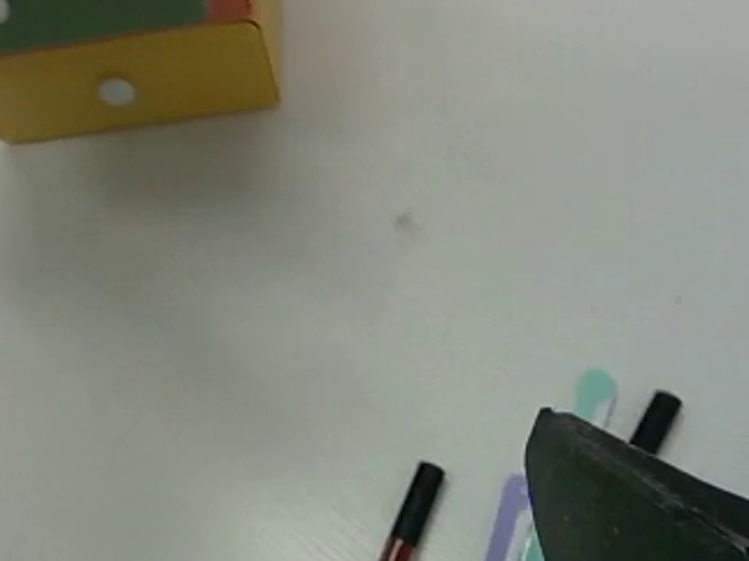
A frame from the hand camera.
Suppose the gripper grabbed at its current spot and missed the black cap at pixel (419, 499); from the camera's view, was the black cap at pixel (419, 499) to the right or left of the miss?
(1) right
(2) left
(1) right
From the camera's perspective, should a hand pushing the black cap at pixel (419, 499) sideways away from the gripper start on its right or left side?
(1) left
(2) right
(1) left
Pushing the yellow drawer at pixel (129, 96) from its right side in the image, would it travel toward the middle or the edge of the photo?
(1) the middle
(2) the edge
(2) the edge
